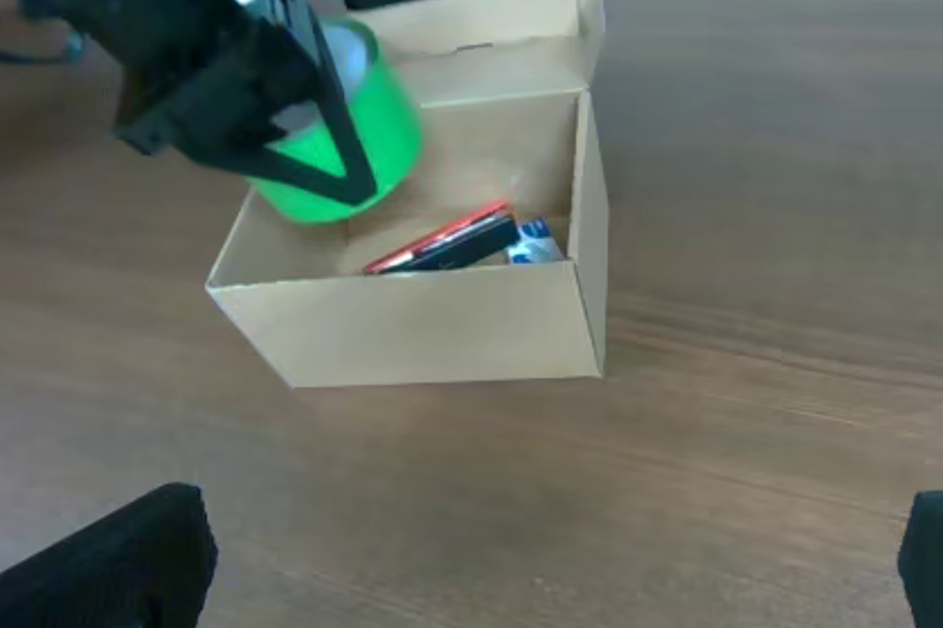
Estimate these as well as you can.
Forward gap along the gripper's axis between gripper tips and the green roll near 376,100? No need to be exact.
26 centimetres.

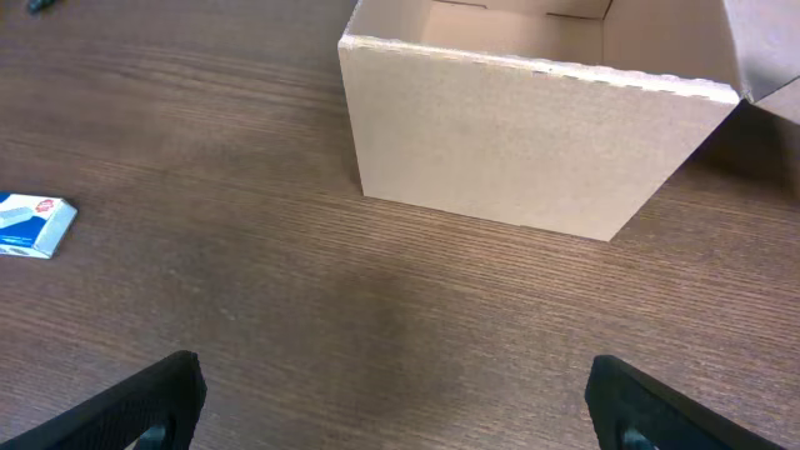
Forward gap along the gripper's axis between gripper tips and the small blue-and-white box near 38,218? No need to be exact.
12 centimetres.

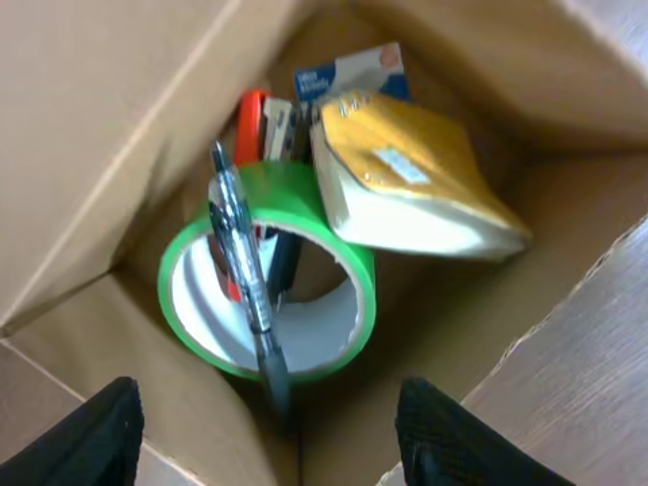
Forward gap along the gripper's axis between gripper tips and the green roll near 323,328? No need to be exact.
9 centimetres.

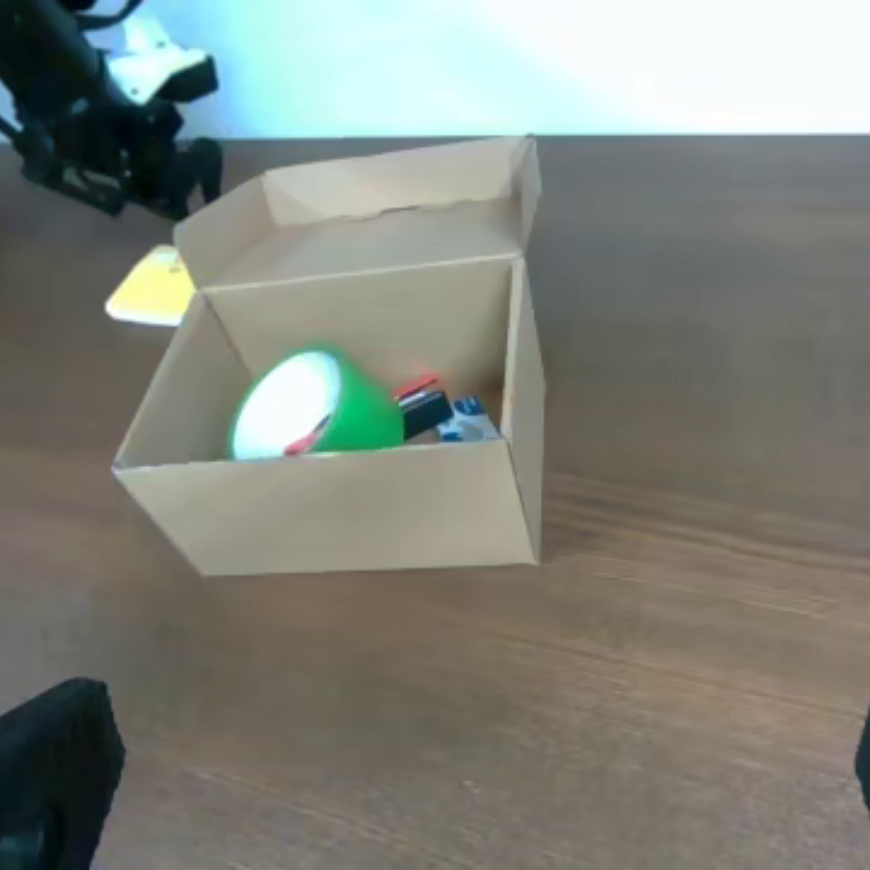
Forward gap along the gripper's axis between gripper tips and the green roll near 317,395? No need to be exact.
32 centimetres.

